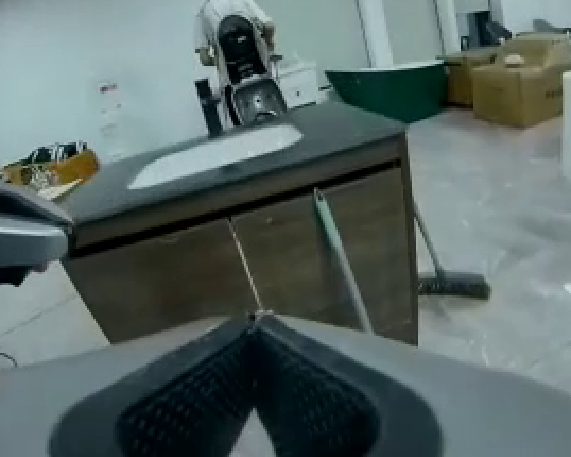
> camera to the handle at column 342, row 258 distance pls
0.65 meters or so.
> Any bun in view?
No.
